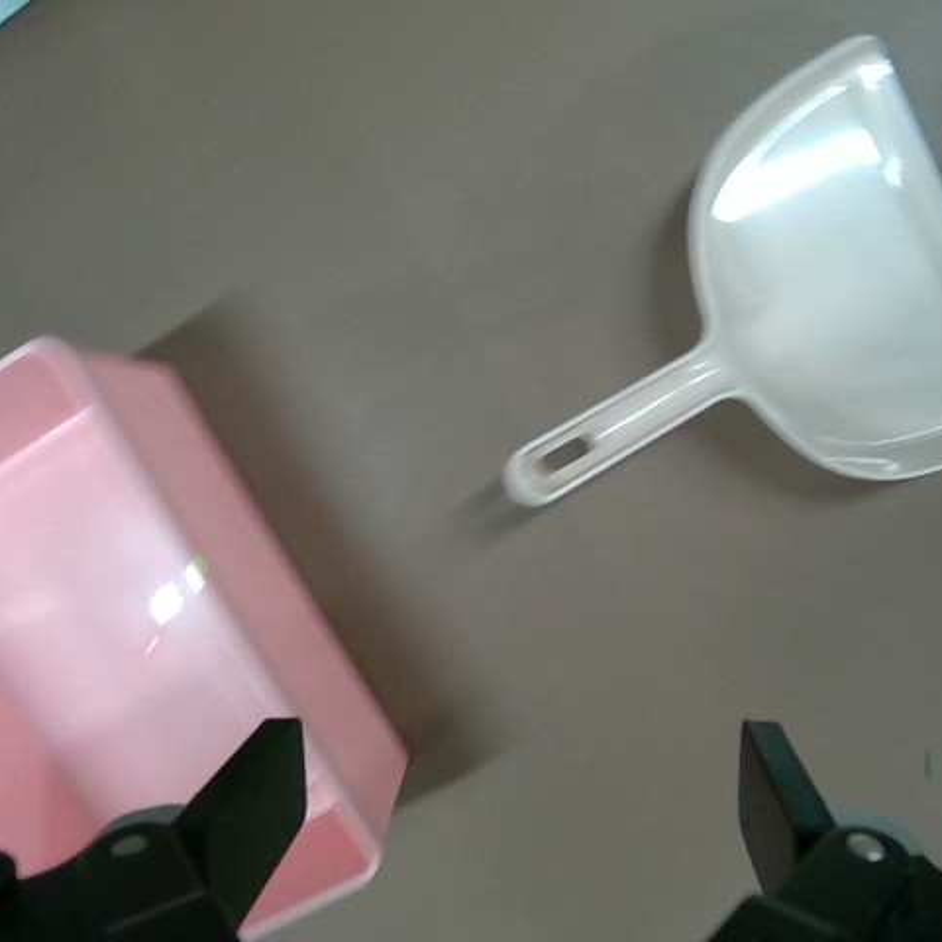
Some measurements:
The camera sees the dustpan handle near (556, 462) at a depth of 46 cm.
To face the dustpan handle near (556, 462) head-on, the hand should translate 0 cm to the right and 5 cm up.
